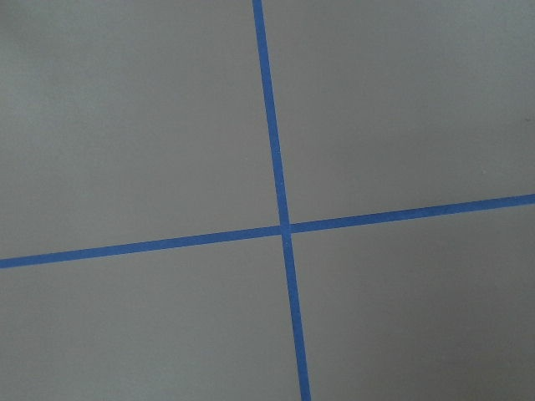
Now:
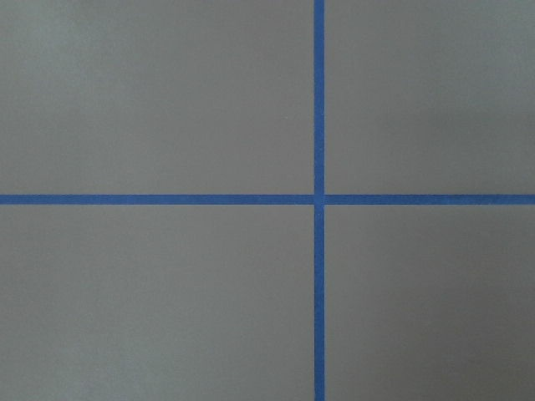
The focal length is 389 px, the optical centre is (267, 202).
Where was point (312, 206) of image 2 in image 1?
[279, 236]
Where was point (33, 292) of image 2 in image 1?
[35, 347]
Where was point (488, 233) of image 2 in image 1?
[444, 241]
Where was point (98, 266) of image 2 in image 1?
[91, 315]
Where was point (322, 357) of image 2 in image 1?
[307, 377]
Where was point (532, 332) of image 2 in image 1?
[499, 329]
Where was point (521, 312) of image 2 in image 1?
[485, 311]
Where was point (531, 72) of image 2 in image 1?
[461, 90]
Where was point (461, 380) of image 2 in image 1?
[440, 382]
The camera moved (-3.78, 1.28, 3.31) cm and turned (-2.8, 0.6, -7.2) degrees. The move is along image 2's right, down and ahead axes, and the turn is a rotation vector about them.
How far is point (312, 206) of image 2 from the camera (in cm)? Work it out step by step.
In image 1: (279, 236)
Lens distortion: small
With the camera's turn undone = (279, 236) rotated by (2.8, -0.6, 7.2) degrees = (272, 218)
Disparity in x = 272 − 312 = -40 px
Pixels from centre = 272 − 267 = 5 px
Depth = (focal length × move right − pixels from centre × move ahead) ÷ disparity = (389 × (-3.78) − 5 × 3.31) ÷ (-40) = (-1470.42 − 16.55) ÷ (-40) = -1486.97 ÷ (-40) = 37.2 cm
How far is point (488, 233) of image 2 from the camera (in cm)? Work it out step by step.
In image 1: (444, 241)
Lens distortion: small
With the camera's turn undone = (444, 241) rotated by (2.8, -0.6, 7.2) degrees = (433, 243)
Disparity in x = 433 − 488 = -55 px
Pixels from centre = 433 − 267 = 166 px
Depth = (focal length × move right − pixels from centre × move ahead) ÷ disparity = (389 × (-3.78) − 166 × 3.31) ÷ (-55) = (-1470.42 − 549.46) ÷ (-55) = -2019.88 ÷ (-55) = 36.7 cm
